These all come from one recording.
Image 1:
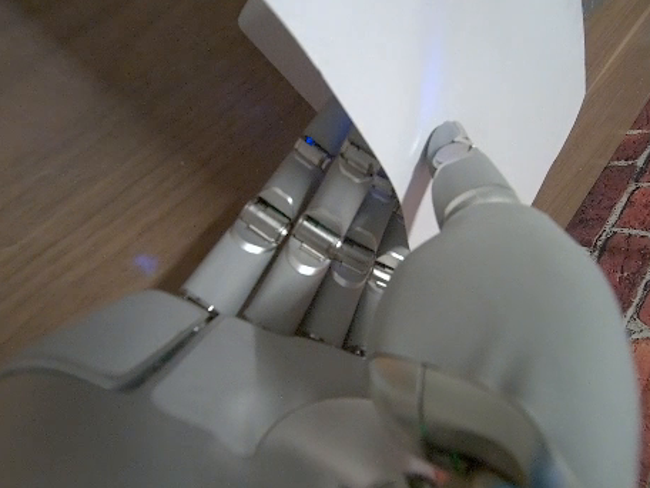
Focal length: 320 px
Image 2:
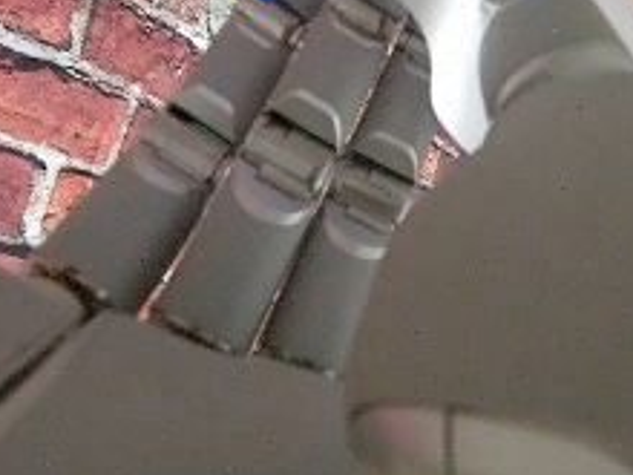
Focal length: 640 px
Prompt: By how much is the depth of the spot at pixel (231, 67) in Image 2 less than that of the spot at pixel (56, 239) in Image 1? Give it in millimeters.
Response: 37

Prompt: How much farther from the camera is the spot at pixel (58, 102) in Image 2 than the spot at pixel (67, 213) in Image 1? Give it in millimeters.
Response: 372

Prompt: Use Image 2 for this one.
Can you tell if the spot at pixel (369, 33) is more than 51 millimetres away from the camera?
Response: yes

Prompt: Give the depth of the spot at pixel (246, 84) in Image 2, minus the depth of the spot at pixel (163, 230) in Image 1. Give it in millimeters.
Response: -57

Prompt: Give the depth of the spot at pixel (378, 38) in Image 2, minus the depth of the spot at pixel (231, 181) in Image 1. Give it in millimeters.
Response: -64

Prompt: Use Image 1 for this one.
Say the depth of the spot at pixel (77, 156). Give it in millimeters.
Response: 146

